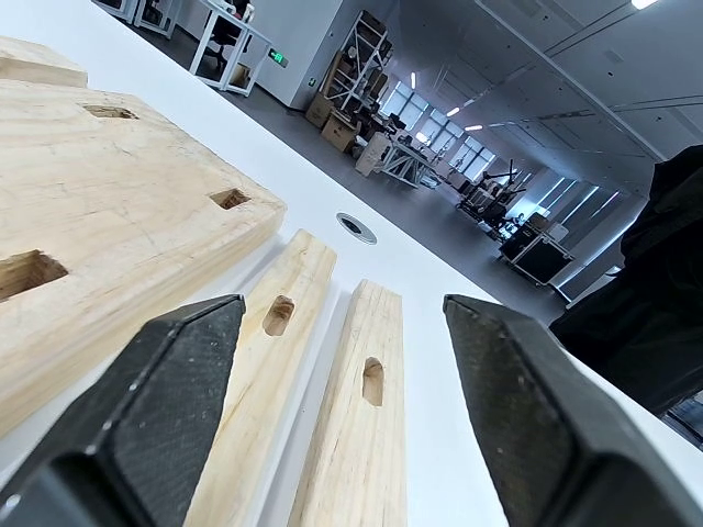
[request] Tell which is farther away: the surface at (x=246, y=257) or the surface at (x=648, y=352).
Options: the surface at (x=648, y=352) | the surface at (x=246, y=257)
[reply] the surface at (x=648, y=352)
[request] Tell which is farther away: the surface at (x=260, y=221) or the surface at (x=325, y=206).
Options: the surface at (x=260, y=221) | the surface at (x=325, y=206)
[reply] the surface at (x=325, y=206)
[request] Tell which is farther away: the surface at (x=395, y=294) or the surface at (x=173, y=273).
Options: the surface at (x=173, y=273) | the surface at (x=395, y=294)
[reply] the surface at (x=395, y=294)
